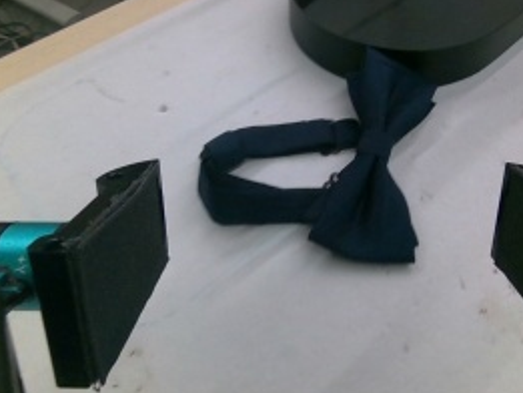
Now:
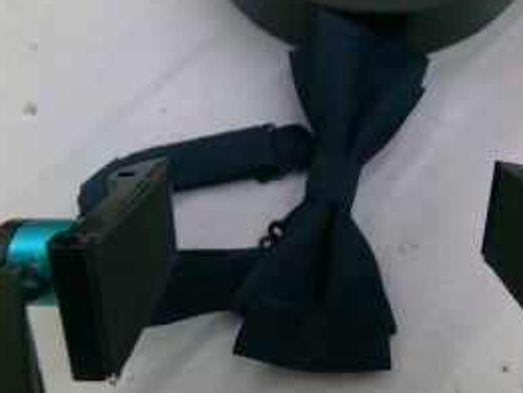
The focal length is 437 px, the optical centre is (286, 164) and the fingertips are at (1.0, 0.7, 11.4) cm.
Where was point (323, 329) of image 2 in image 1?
[368, 234]
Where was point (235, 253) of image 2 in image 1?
[306, 190]
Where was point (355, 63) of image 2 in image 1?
[390, 80]
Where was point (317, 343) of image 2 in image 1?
[362, 244]
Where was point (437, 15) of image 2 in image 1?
[446, 58]
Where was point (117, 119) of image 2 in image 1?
[223, 115]
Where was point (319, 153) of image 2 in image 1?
[364, 131]
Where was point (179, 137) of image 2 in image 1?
[267, 124]
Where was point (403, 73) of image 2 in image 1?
[421, 90]
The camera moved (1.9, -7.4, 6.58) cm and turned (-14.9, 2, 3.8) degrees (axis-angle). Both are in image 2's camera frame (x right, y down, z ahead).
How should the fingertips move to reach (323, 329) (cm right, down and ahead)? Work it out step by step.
In image 1: (368, 234)
Lens distortion: small
Without the rotation = (368, 234) rotated by (14.9, -2, -3.8) degrees = (352, 115)
Shift in y = 115 - 329 = -214 px
Pixels from centre = 115 - 164 = -49 px
Depth = (focal length × move down - pixels from centre × move ahead) / shift = (437 × (-7.4) - (-49) × 6.58) / (-214) = (-3233.8 - (-322.42)) / (-214) = -2911.38 / (-214) = 13.6 cm
Right of the camera = (x - centre x) × depth / focal length = (323 - 286) × 13.6 / 437 = 1.2 cm
Down from the camera = (y - centre y) × depth / focal length = (329 - 164) × 13.6 / 437 = 5.1 cm
Offset = (right, down, depth) - fingertips = (1.2, 5.1, 13.6) - (1.0, 0.7, 11.4) = (0.2, 4.4, 2.2) cm
Would the fingertips close on that exact spot? no
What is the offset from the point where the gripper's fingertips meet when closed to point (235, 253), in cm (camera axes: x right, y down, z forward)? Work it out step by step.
In image 1: (306, 190)
Lens distortion: small
Without the rotation = (306, 190) rotated by (14.9, -2, -3.8) degrees = (289, 74)
Shift in y = 74 - 253 = -179 px
Pixels from centre = 74 - 164 = -90 px
Depth = (focal length × move down - pixels from centre × move ahead) / shift = (437 × (-7.4) - (-90) × 6.58) / (-179) = (-3233.8 - (-592.2)) / (-179) = -2641.6 / (-179) = 14.8 cm
Right of the camera = (x - centre x) × depth / focal length = (235 - 286) × 14.8 / 437 = -1.7 cm
Down from the camera = (y - centre y) × depth / focal length = (253 - 164) × 14.8 / 437 = 3.0 cm
Offset = (right, down, depth) - fingertips = (-1.7, 3.0, 14.8) - (1.0, 0.7, 11.4) = (-2.7, 2.3, 3.4) cm
Would the fingertips close on that exact spot? no
